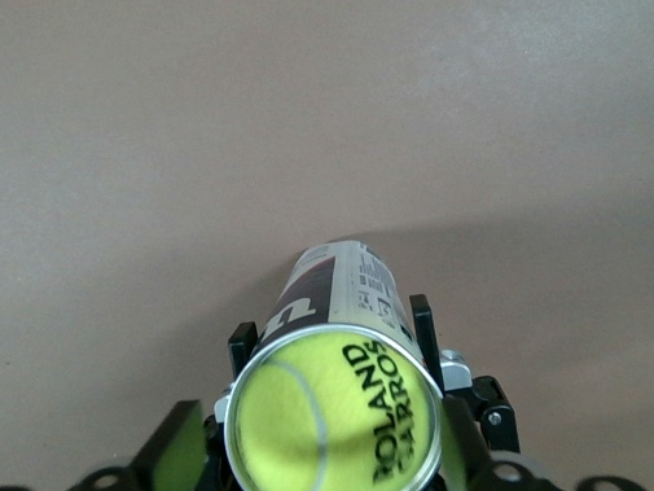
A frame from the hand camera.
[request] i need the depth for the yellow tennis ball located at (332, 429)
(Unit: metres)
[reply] 0.165 metres.
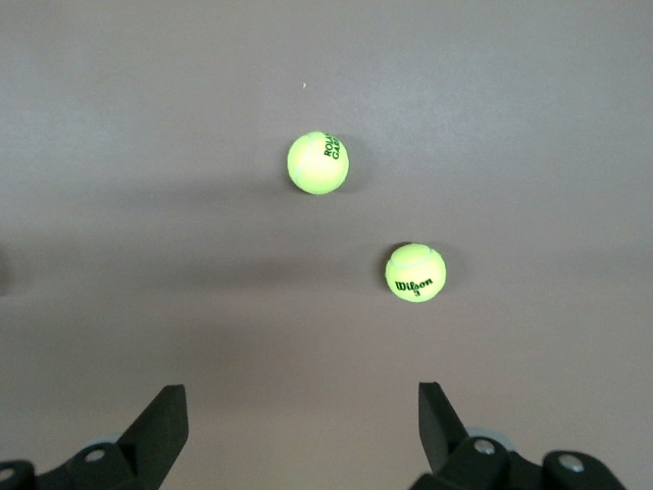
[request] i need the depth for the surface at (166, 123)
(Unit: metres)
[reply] 0.463 metres.
